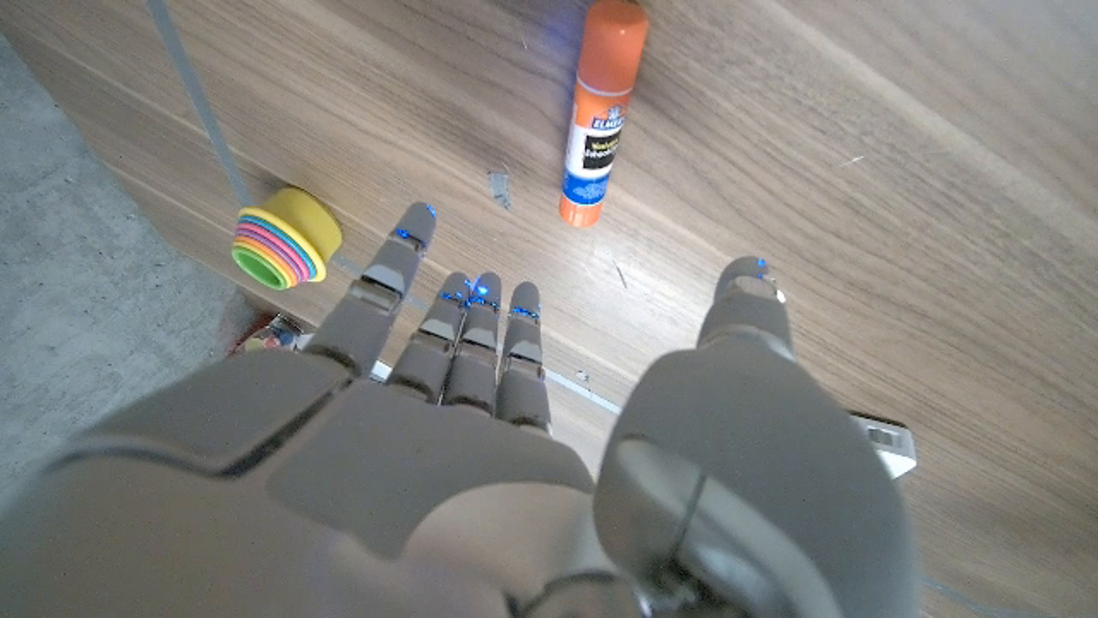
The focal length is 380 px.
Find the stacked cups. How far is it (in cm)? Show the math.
Position in the image: (285, 239)
Endpoints: (263, 282), (308, 192)
Size in the image = sqrt((308 - 263)^2 + (282 - 192)^2) = 101 px
Real size ≈ 9.2 cm
Depth = focal length * real size / size in the image = 380 * 9.2 / 101 = 34.6 cm
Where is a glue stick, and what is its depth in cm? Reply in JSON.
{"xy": [597, 112], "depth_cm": 17.9}
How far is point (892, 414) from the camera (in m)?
0.29
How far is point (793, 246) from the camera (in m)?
0.22
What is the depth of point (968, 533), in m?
0.38
